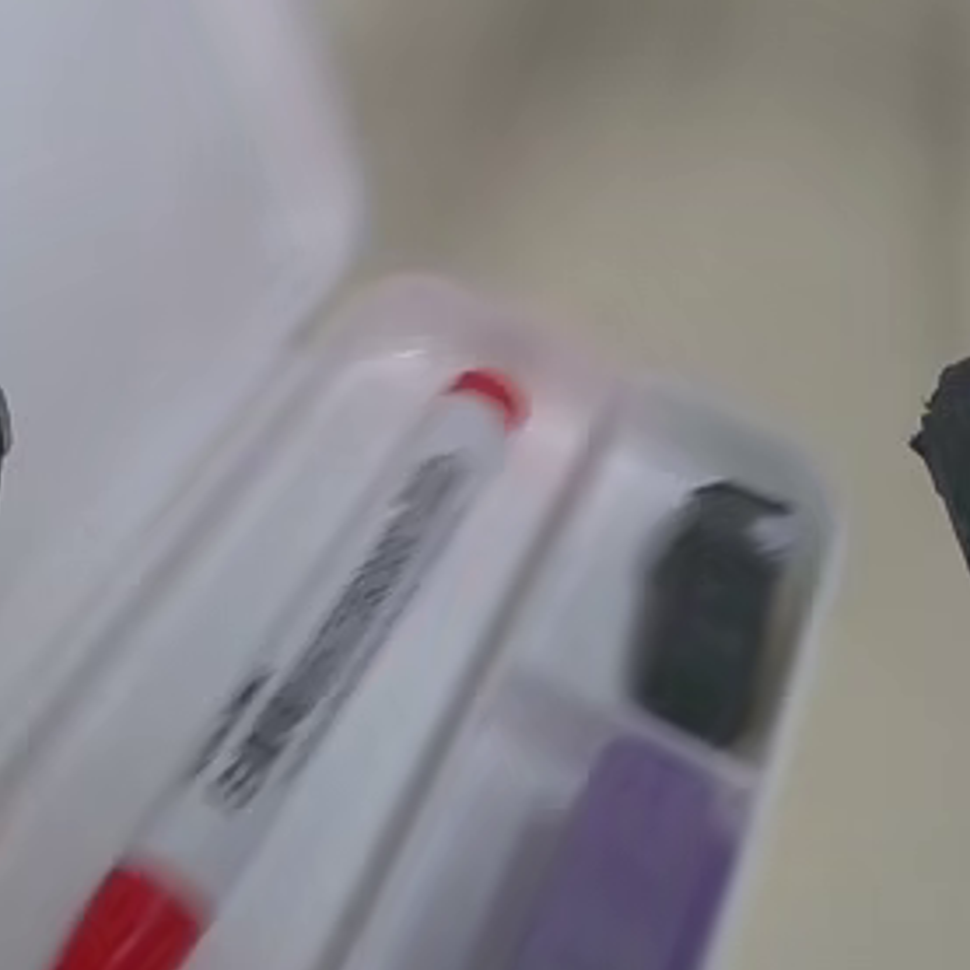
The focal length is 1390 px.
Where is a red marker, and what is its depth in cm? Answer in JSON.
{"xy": [180, 866], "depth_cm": 17.2}
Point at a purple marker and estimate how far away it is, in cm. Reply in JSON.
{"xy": [611, 943], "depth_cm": 16.0}
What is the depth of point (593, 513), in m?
0.22
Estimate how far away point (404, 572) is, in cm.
20.7
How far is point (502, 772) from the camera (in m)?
0.19
